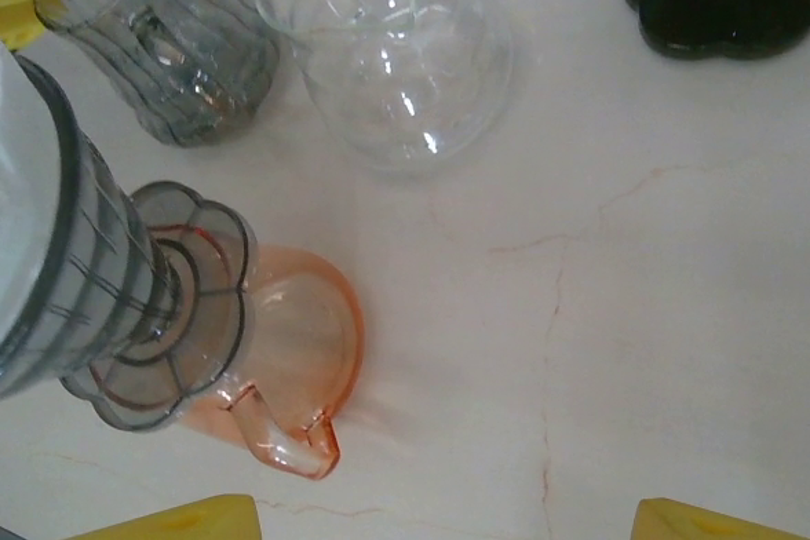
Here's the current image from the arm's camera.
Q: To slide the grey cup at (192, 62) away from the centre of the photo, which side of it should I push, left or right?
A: right
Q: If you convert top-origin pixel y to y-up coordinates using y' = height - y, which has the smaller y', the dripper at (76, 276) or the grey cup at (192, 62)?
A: the dripper
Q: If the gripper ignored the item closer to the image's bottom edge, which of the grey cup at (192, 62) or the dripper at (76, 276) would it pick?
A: the grey cup
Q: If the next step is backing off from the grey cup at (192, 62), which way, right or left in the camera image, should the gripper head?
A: right
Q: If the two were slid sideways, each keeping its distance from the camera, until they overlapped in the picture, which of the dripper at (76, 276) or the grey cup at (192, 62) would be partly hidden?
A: the grey cup
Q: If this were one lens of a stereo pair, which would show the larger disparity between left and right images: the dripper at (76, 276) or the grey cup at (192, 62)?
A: the dripper
